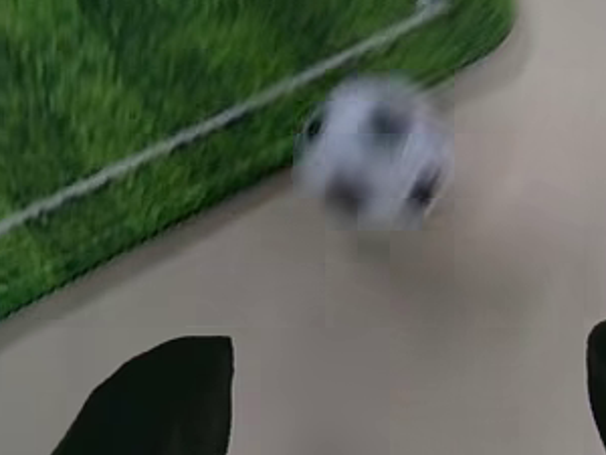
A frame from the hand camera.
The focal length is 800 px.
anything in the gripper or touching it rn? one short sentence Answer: The gripper doesn't appear to be holding or touching anything.
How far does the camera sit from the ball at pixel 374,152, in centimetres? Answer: ~12.5 cm
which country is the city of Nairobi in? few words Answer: Kenya, in East Africa
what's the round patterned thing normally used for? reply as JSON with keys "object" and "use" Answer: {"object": "soccer ball", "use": "kicking around in a game of soccer"}
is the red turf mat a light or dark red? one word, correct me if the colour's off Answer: Green
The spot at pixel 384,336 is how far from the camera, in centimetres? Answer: ~12.4 cm
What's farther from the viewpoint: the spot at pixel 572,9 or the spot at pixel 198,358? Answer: The spot at pixel 572,9
